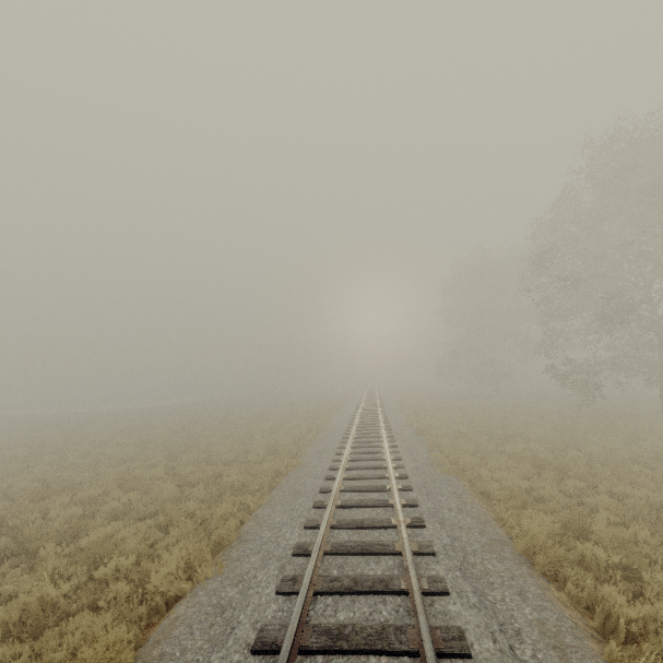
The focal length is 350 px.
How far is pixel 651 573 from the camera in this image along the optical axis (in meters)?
5.77

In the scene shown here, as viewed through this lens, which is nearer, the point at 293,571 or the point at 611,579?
the point at 293,571

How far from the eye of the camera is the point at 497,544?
663cm

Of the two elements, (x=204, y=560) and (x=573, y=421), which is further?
(x=573, y=421)

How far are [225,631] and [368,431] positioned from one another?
13.9 metres

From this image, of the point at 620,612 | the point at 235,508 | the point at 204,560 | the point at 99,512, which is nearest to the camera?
the point at 620,612

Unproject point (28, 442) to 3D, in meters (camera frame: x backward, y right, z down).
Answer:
(-21.18, -17.91, 6.62)

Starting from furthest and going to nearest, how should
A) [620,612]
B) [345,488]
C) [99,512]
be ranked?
[99,512] → [345,488] → [620,612]

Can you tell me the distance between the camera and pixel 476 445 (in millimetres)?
15595

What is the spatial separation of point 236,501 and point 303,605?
5.77 meters

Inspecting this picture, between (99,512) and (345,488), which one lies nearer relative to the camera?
(345,488)

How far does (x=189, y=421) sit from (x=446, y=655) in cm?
2821

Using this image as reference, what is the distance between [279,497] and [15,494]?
9724 millimetres

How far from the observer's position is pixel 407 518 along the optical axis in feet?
24.4

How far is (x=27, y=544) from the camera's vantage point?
7716mm

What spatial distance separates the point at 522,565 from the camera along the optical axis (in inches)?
234

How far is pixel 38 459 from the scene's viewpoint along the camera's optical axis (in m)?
17.0

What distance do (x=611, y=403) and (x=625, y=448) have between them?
17.3 metres

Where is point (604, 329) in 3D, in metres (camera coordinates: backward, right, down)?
(-20.88, 16.56, -0.11)
